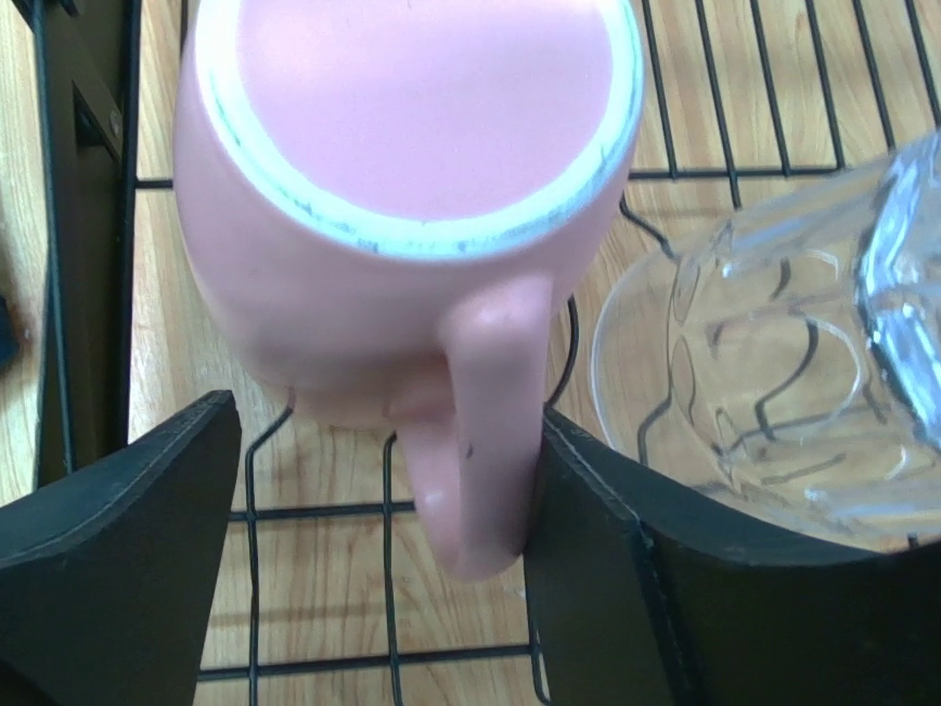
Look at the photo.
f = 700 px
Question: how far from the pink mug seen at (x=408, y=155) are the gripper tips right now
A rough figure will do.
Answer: About 8 cm.

